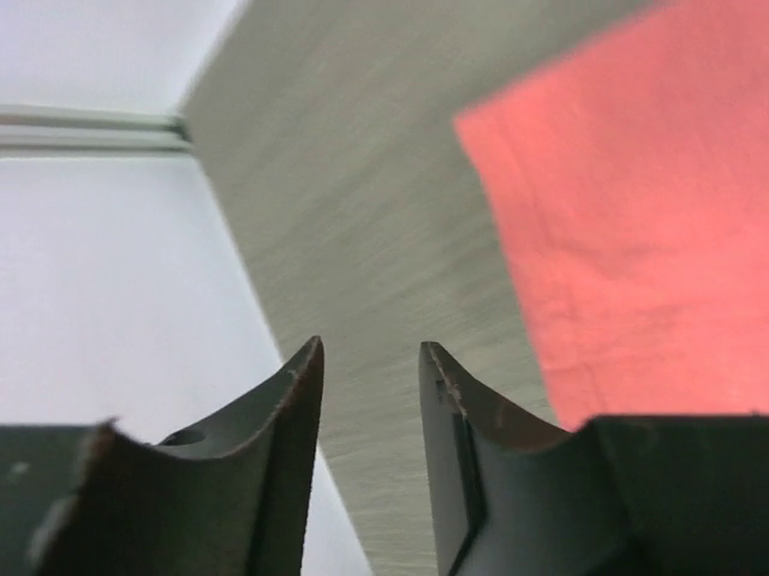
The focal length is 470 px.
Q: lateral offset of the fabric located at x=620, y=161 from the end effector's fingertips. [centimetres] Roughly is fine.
Best guess: 11 centimetres right.

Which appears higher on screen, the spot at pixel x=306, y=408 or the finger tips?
The finger tips are higher in the image.

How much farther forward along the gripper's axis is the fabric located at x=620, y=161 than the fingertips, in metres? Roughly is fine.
About 0.10 metres along the axis.

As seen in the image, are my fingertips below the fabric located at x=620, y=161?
Yes.

